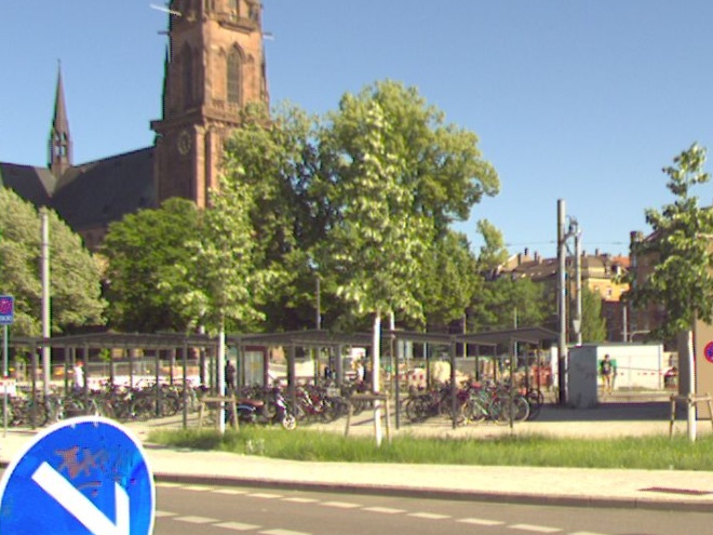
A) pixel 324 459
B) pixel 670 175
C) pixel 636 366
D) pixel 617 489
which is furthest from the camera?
pixel 636 366

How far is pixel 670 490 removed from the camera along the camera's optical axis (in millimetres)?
12430

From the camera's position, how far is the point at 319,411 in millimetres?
31441

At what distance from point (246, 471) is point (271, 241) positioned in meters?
60.5

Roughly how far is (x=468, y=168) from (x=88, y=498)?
199 feet

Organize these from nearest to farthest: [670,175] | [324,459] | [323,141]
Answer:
[324,459] < [670,175] < [323,141]

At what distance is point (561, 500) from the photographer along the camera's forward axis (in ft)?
38.0

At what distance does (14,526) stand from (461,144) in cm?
6225

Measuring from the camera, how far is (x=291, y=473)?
15.4 meters

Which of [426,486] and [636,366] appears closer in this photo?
[426,486]

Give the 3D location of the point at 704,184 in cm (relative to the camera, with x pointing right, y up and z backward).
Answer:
(674, 156, -2030)

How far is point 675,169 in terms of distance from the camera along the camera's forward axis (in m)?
20.2

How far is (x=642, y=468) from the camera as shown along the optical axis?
1547 centimetres

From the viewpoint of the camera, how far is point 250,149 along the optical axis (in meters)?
76.9

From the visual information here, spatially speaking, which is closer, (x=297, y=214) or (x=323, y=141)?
(x=297, y=214)

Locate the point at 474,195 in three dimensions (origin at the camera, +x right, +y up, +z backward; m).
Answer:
(8.19, 4.78, -73.22)

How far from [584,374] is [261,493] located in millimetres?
23587

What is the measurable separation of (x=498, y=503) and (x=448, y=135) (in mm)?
65289

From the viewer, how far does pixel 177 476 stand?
15.1 metres

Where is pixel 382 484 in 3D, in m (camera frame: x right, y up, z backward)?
(0.35, -2.63, -13.36)

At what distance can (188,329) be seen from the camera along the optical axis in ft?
79.2

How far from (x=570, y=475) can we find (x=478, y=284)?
203 ft

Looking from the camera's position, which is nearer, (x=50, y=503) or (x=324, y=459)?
(x=50, y=503)
